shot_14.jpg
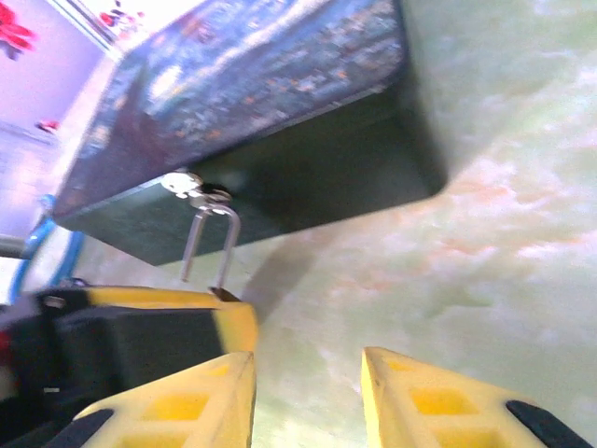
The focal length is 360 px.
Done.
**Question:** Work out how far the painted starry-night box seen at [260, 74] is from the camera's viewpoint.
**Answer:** Approximately 184 mm.

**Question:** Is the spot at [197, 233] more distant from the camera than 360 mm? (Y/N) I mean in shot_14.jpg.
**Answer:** N

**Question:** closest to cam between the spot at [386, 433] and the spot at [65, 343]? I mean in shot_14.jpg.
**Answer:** It looks like the spot at [386, 433] is nearer.

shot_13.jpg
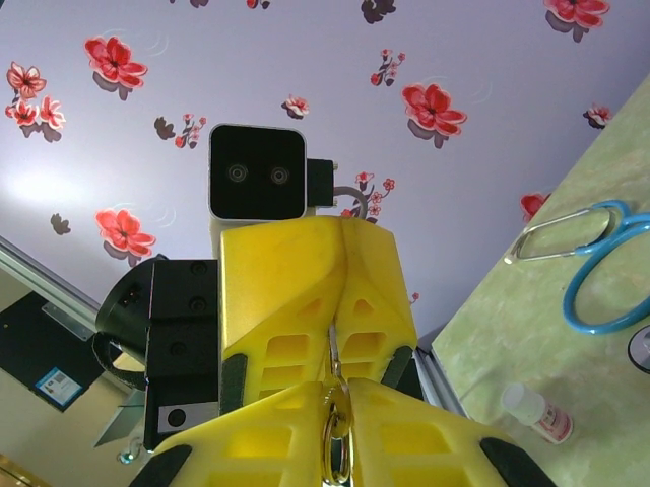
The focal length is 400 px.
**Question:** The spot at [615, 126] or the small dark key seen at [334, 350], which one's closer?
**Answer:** The small dark key seen at [334, 350] is closer to the camera.

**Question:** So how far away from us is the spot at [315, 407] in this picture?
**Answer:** 77 mm, roughly.

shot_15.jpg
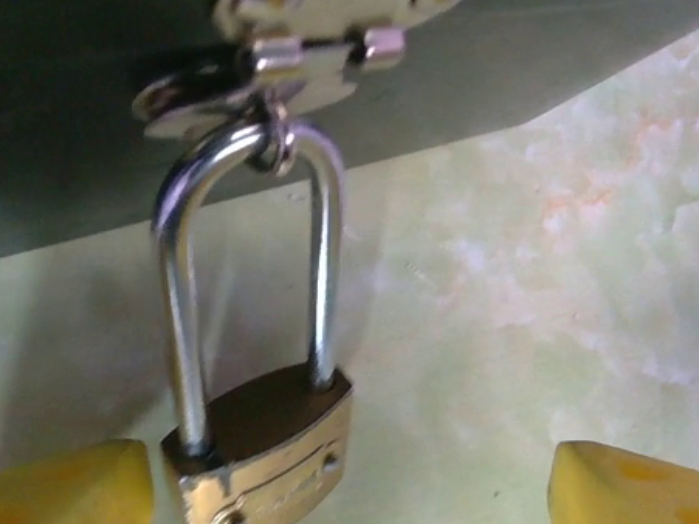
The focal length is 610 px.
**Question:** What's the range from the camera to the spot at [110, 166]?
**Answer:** The spot at [110, 166] sits about 70 mm away.

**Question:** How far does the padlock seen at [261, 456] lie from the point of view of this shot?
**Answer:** I'd say 86 mm.

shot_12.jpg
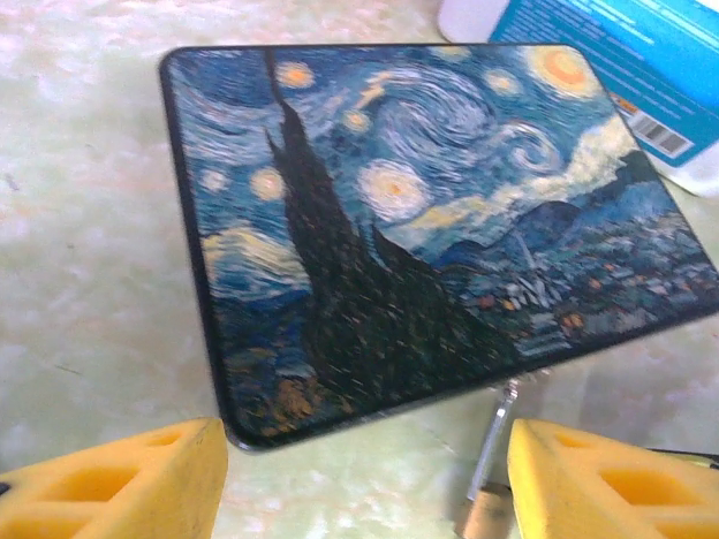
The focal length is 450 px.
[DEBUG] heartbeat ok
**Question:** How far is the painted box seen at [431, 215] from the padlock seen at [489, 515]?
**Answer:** ~150 mm

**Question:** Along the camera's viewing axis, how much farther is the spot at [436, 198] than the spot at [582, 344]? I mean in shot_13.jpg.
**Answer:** Estimated 323 mm.

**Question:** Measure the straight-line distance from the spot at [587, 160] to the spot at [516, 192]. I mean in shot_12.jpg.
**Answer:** Somewhere around 53 mm.

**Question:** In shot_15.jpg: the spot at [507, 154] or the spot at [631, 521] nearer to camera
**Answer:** That would be the spot at [631, 521].

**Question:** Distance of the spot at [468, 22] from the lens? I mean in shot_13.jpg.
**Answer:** The camera is 644 mm from the spot at [468, 22].

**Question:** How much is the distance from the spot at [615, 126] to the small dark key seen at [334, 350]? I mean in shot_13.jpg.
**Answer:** That's roughly 647 mm.

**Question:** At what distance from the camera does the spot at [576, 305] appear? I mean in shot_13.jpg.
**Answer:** The camera is 401 mm from the spot at [576, 305].

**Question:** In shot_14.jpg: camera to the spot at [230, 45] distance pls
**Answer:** Looks like 218 mm.

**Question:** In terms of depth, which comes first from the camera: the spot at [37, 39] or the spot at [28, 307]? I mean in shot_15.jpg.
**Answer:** It's the spot at [37, 39].

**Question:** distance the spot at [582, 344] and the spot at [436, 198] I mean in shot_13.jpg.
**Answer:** 369 mm or so.

